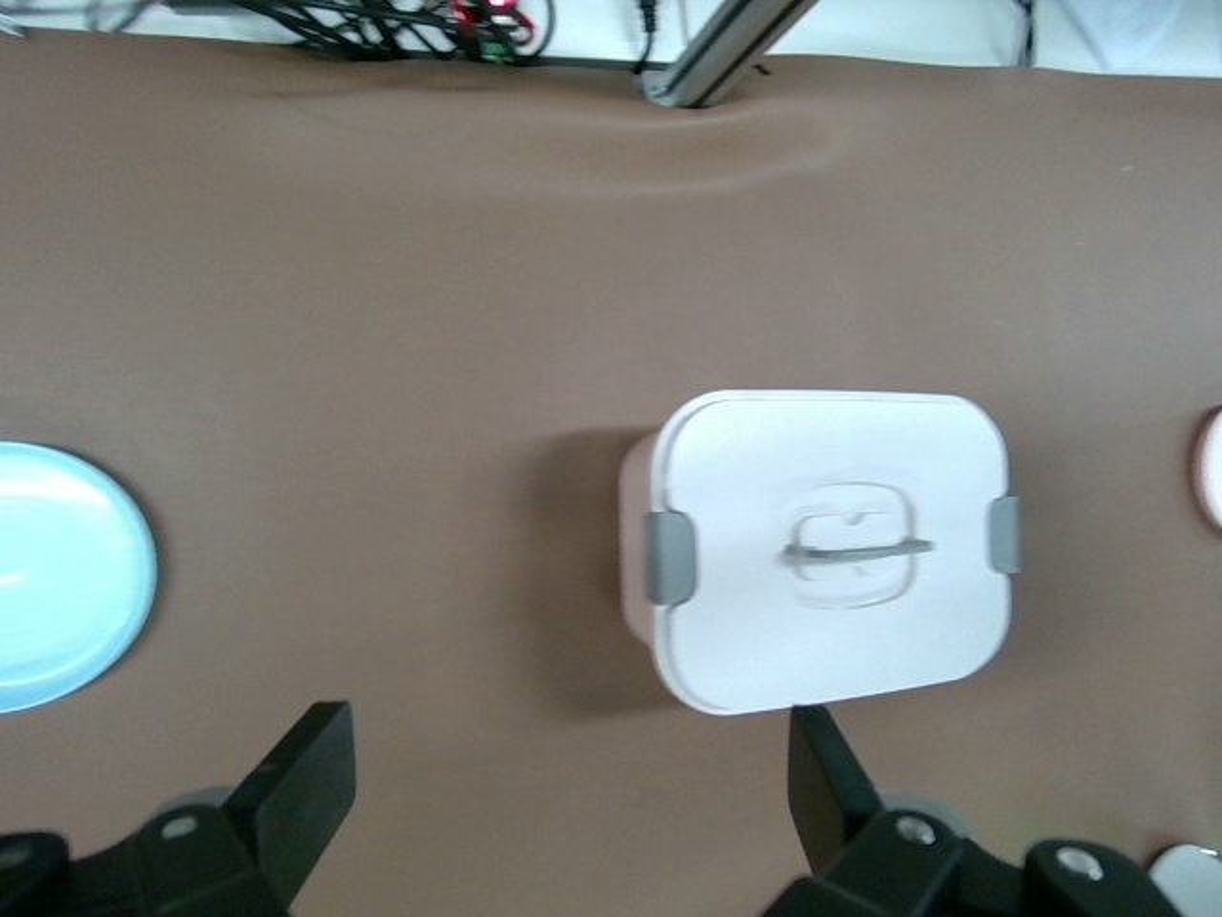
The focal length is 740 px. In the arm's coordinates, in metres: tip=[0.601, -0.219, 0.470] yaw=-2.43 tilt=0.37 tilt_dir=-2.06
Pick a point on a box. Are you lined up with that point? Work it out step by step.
Box: pixel (825, 547)
Going straight down, the gripper lands at: (409, 570)
Gap right in the picture ≈ 0.296 m
Gap up in the picture ≈ 0.016 m
Picture right, in the arm's axes = (cos(yaw), sin(yaw)) = (cos(-2.43), sin(-2.43)) = (-0.757, -0.653)
Picture up, in the arm's axes = (-sin(yaw), cos(yaw)) = (0.653, -0.757)
Move = gap right × picture right + gap up × picture up = 0.296 × (-0.757, -0.653) + 0.016 × (0.653, -0.757) = (-0.214, -0.205) m
New position = tip + move = (0.601, -0.219) + (-0.214, -0.205) = (0.387, -0.424) m
Length of the move = √((-0.214)² + (-0.205)²) = 0.296 m
Lined up (within 0.02 m)? 0.296 ≥ 0.02, so no
